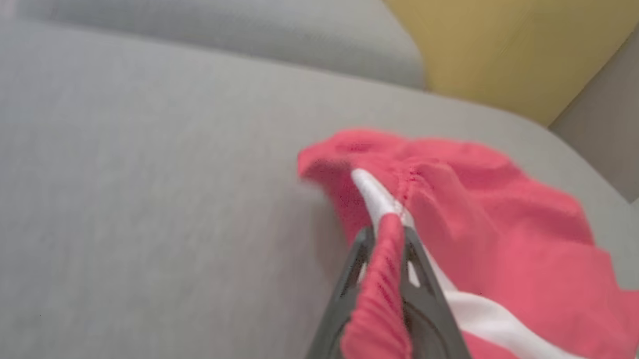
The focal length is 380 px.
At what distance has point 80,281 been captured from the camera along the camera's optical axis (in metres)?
0.155

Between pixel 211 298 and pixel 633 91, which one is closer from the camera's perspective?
pixel 211 298

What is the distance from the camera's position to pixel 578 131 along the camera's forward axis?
75.1cm

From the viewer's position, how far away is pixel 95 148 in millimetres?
205

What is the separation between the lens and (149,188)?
19.7cm

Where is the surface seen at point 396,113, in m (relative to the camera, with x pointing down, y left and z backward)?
(-0.063, -0.073, -0.362)

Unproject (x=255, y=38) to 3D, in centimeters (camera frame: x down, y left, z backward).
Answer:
(-18.1, 8.0, -52.3)

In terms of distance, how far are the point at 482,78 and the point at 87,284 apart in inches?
25.83

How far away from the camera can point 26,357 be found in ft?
0.433

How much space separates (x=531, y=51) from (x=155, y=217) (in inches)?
25.34

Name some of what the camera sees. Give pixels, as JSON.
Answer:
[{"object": "garment", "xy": [533, 259]}]

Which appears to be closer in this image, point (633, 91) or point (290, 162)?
point (290, 162)

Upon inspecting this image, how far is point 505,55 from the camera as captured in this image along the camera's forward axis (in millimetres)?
615

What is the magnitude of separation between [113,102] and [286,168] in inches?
4.01

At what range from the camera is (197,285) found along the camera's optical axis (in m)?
0.168

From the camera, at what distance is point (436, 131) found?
36.3cm

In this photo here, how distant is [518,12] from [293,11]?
1.154 ft

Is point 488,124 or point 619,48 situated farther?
point 619,48
